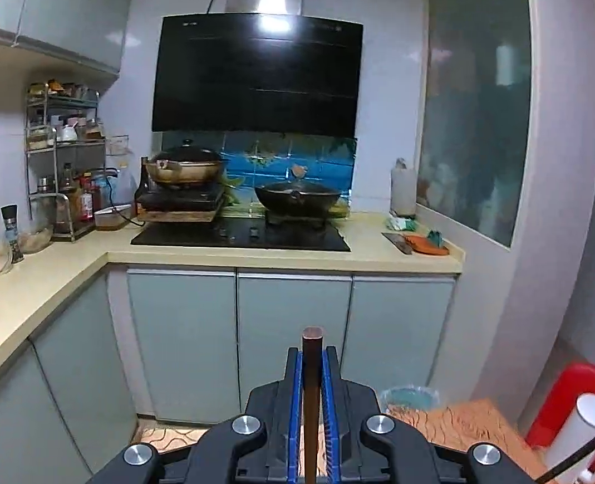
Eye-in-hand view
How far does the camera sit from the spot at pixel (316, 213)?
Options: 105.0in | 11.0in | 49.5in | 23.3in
49.5in
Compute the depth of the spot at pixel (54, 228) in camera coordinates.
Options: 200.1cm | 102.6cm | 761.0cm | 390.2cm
102.6cm
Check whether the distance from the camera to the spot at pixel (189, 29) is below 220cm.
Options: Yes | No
Yes
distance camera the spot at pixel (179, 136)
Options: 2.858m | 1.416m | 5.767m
1.416m
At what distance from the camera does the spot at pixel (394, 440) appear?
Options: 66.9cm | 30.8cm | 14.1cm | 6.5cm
6.5cm
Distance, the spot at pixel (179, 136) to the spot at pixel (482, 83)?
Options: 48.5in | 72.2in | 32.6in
48.5in
